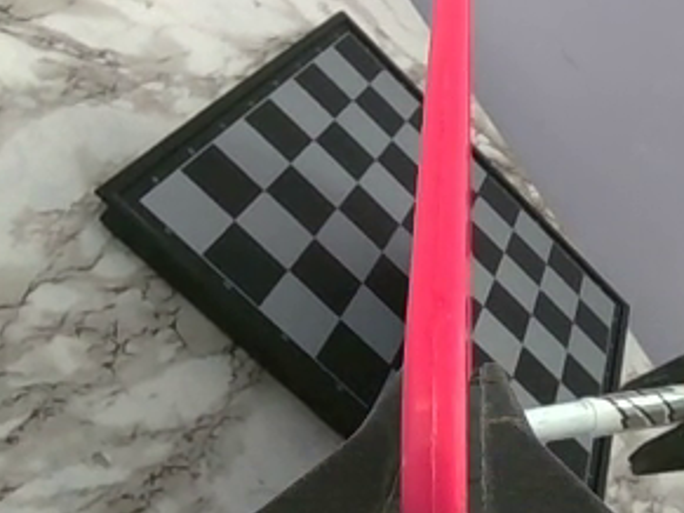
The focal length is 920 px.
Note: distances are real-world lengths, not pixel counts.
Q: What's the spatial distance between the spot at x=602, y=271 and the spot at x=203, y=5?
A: 40.9 cm
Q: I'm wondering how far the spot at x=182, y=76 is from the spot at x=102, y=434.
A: 24.0 cm
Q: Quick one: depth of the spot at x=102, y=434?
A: 37.3 cm
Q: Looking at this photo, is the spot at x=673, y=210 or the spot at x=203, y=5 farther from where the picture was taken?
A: The spot at x=673, y=210
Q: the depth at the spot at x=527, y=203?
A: 69.6 cm
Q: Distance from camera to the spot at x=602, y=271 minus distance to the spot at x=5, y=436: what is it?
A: 44.6 cm
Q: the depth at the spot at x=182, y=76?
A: 54.2 cm
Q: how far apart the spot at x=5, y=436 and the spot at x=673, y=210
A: 57.5 cm
